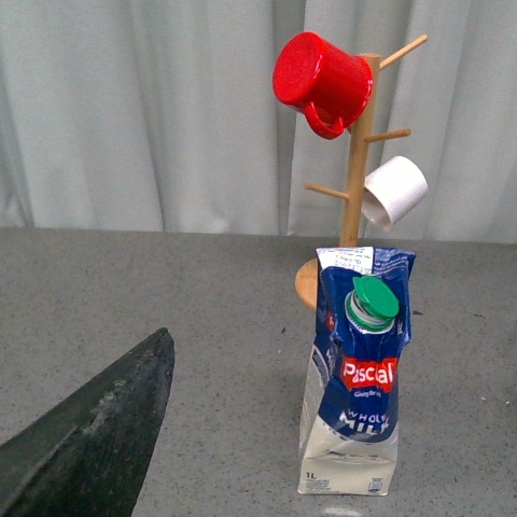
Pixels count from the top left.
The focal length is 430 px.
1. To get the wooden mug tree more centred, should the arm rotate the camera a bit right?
yes
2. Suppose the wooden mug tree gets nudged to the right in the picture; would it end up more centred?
no
